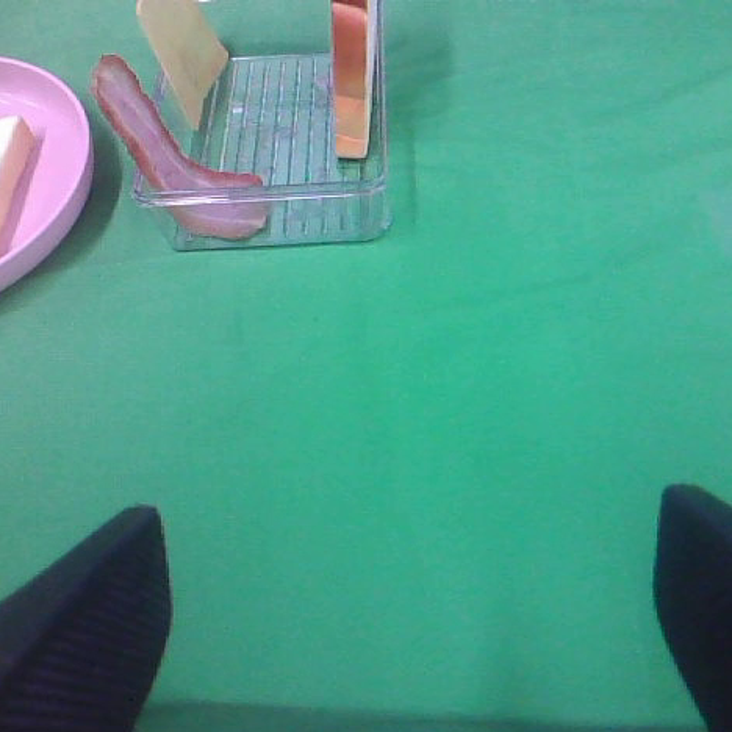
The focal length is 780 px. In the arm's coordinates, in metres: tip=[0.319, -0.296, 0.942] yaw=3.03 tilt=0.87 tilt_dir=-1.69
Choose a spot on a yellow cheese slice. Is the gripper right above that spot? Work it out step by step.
Yellow cheese slice: at (185, 43)
Where the gripper would land: (383, 688)
Offset right in the image ≈ -0.118 m
Offset up in the image ≈ 0.357 m
Image right, in the arm's axes = (cos(yaw), sin(yaw)) = (cos(3.03), sin(3.03)) = (-0.994, 0.111)
Image up, in the arm's axes = (-sin(yaw), cos(yaw)) = (-0.111, -0.994)
Move = offset right × image right + offset up × image up = -0.118 × (-0.994, 0.111) + 0.357 × (-0.111, -0.994) = (0.078, -0.368) m
Goal = tip + move = (0.319, -0.296) + (0.078, -0.368) = (0.397, -0.664) m
Length of the move = √(0.078² + (-0.368)²) = 0.376 m
Lined up (within 0.02 m)? 0.376 ≥ 0.02, so no
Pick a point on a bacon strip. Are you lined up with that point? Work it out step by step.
Bacon strip: at (133, 116)
Where the gripper would land: (383, 688)
Offset right in the image ≈ -0.125 m
Offset up in the image ≈ 0.261 m
Image right, in the arm's axes = (cos(yaw), sin(yaw)) = (cos(3.03), sin(3.03)) = (-0.994, 0.111)
Image up, in the arm's axes = (-sin(yaw), cos(yaw)) = (-0.111, -0.994)
Move = offset right × image right + offset up × image up = -0.125 × (-0.994, 0.111) + 0.261 × (-0.111, -0.994) = (0.095, -0.273) m
Goal = tip + move = (0.319, -0.296) + (0.095, -0.273) = (0.414, -0.569) m
Length of the move = √(0.095² + (-0.273)²) = 0.289 m
Lined up (within 0.02 m)? 0.289 ≥ 0.02, so no
